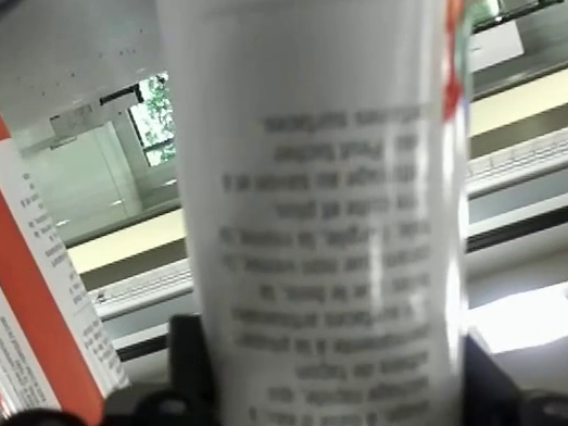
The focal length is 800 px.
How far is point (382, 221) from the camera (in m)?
0.12
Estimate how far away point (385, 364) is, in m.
0.13
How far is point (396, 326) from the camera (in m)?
0.13
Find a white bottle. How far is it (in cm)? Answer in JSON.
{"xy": [310, 3], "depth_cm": 11.2}
